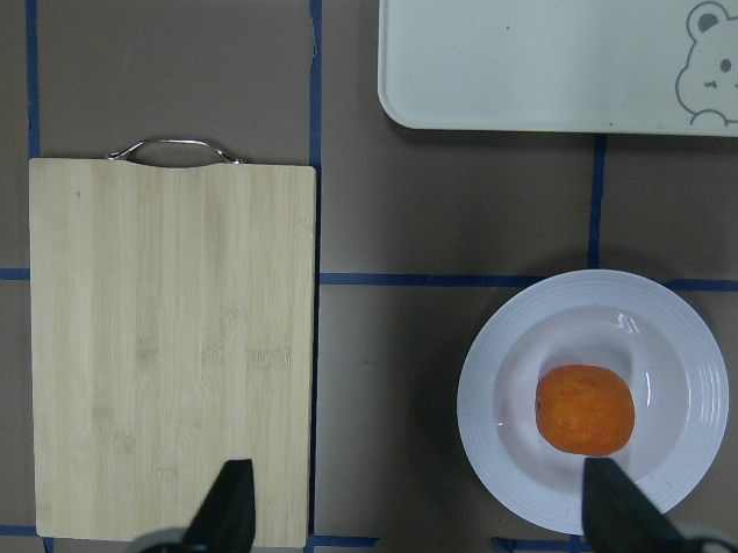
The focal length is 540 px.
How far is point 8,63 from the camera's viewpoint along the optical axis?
0.460 m

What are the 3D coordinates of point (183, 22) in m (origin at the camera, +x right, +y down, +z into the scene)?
(-0.157, -0.215, 0.455)

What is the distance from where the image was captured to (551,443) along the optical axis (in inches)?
16.86

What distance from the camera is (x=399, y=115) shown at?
45.1cm

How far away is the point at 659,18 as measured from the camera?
0.445 metres

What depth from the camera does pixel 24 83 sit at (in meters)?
0.461

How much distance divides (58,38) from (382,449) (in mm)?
453

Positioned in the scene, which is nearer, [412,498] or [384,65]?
[384,65]

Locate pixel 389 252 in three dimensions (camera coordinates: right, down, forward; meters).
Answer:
(0.018, -0.021, 0.468)

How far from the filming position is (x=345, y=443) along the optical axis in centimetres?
48.2

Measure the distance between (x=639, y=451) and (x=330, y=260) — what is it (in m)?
0.316

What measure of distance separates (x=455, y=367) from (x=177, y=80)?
1.132ft

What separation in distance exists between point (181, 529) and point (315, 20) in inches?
17.49

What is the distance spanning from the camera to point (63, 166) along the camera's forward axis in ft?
1.502

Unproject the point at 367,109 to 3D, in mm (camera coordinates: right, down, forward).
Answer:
(-1, -142, 458)

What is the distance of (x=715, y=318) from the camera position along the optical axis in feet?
1.543

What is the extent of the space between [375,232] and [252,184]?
0.369 feet

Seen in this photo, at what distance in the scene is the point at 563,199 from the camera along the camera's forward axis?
1.515ft

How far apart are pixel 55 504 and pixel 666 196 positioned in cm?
60.3

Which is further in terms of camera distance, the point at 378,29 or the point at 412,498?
the point at 412,498
